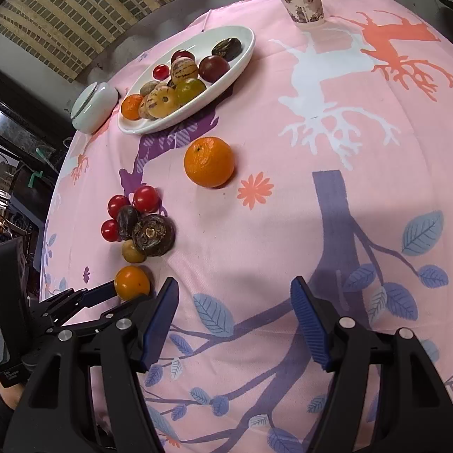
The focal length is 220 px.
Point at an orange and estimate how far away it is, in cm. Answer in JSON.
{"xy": [208, 158], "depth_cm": 17.3}
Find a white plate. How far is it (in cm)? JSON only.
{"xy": [202, 43], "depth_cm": 28.7}
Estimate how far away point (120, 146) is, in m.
0.307
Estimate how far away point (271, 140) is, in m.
0.188
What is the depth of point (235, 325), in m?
0.159
